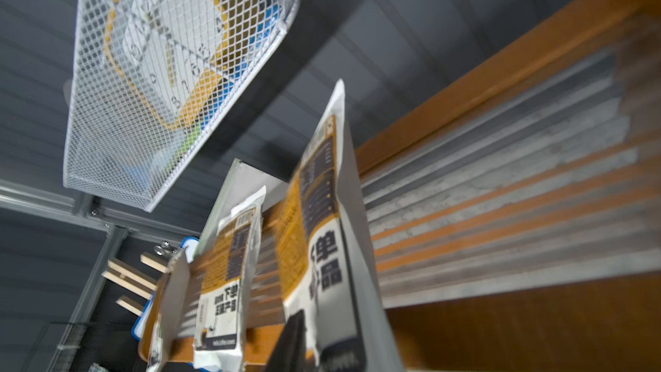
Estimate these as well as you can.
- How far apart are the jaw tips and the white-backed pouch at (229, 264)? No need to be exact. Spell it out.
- thirteen centimetres
